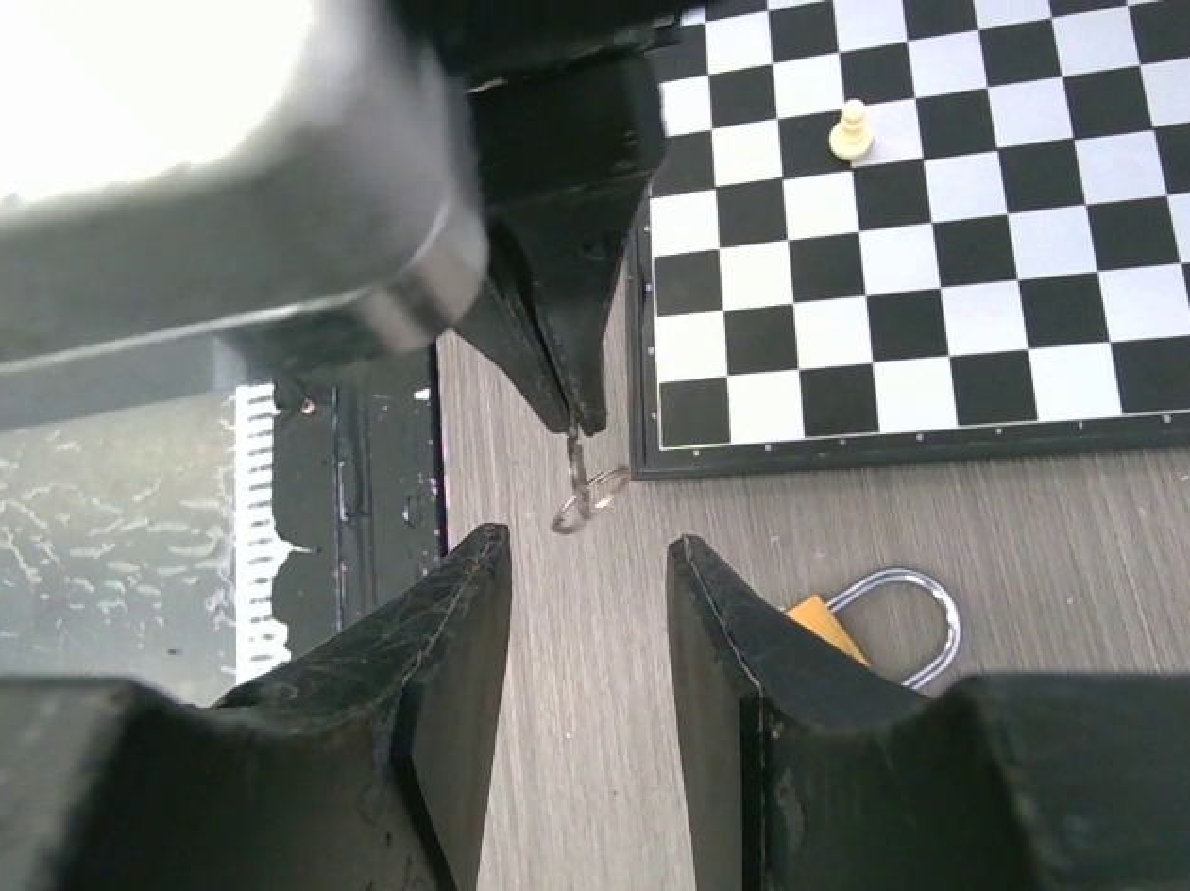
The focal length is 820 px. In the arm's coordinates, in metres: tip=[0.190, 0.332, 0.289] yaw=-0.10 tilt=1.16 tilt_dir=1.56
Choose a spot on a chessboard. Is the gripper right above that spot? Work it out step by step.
Chessboard: pixel (1019, 287)
Going straight down, the gripper lands at: (586, 547)
Gap right in the image ≈ 0.158 m
Gap up in the image ≈ 0.160 m
Image right, in the arm's axes = (cos(yaw), sin(yaw)) = (cos(-0.10), sin(-0.10)) = (0.995, -0.100)
Image up, in the arm's axes = (-sin(yaw), cos(yaw)) = (0.100, 0.995)
Move = gap right × image right + gap up × image up = 0.158 × (0.995, -0.100) + 0.160 × (0.100, 0.995) = (0.173, 0.143) m
Goal = tip + move = (0.190, 0.332) + (0.173, 0.143) = (0.363, 0.475) m
Distance to move = √(0.173² + 0.143²) = 0.224 m
Lined up (within 0.02 m)? 0.224 ≥ 0.02, so no
